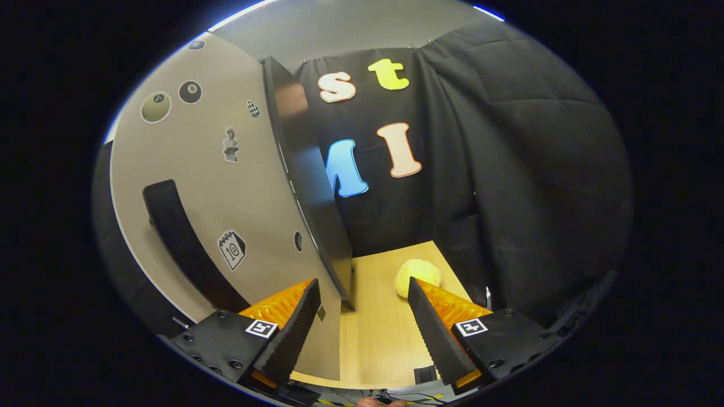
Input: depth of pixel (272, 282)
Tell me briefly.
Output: Close to 21.0 cm.
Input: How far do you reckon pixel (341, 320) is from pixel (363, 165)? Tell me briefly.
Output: About 74.8 cm.
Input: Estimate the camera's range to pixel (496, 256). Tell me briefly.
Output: Roughly 64.2 cm.
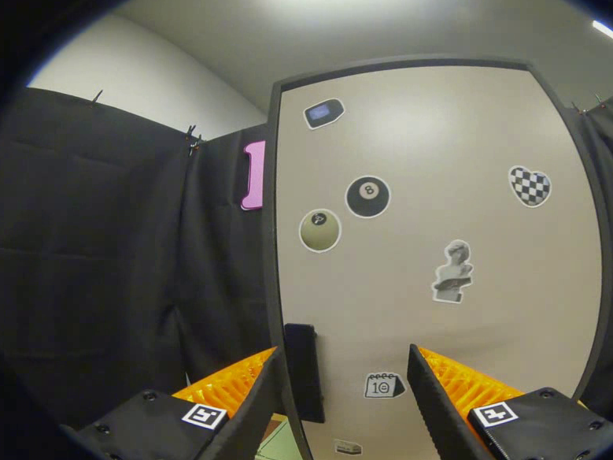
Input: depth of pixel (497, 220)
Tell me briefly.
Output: Close to 18.4 cm.
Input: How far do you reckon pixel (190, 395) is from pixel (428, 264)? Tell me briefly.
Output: About 21.5 cm.
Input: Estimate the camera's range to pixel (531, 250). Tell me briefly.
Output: Roughly 16.3 cm.
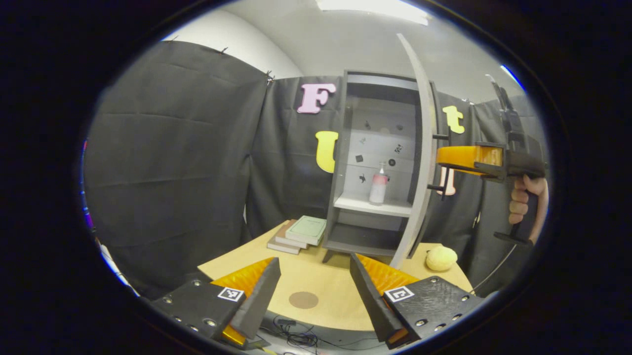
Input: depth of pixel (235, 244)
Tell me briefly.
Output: Close to 115.0 cm.
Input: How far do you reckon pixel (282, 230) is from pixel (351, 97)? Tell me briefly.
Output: About 98.9 cm.
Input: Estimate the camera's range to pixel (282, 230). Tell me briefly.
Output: Roughly 90.1 cm.
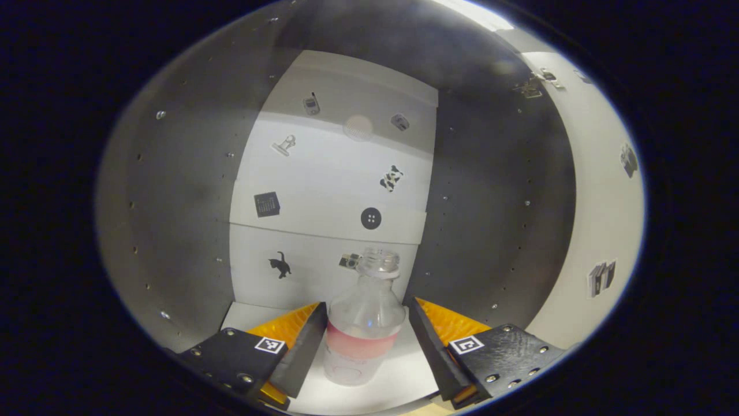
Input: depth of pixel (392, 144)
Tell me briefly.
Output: Close to 37.0 cm.
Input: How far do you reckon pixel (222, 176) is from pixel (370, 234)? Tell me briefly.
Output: About 29.3 cm.
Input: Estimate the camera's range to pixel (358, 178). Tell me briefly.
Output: Roughly 34.8 cm.
